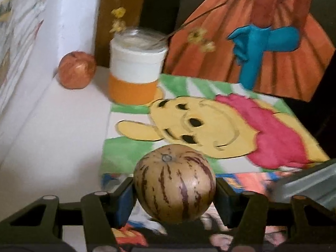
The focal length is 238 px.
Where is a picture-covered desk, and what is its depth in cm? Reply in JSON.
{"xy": [51, 128], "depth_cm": 27.9}
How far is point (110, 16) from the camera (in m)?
0.368
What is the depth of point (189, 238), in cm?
20.7
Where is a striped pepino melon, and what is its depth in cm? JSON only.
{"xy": [175, 184], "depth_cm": 11.7}
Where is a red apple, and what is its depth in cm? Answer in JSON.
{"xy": [77, 70], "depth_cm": 33.9}
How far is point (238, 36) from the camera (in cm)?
64.4
